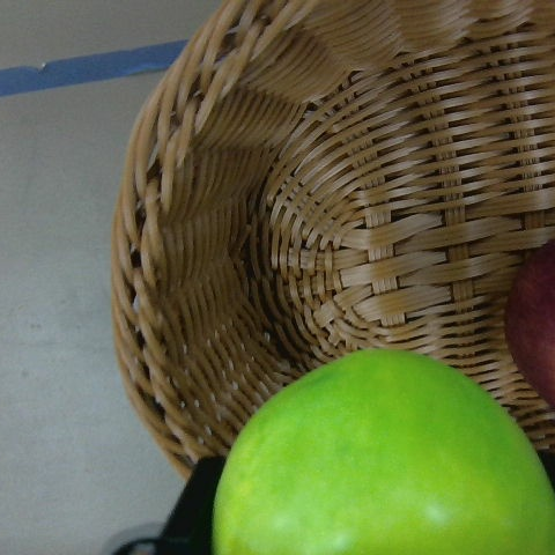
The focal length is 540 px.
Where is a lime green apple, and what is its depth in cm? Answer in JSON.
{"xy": [383, 453], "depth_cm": 11.3}
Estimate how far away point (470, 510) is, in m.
0.11
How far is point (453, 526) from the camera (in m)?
0.11
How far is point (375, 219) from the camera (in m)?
0.23
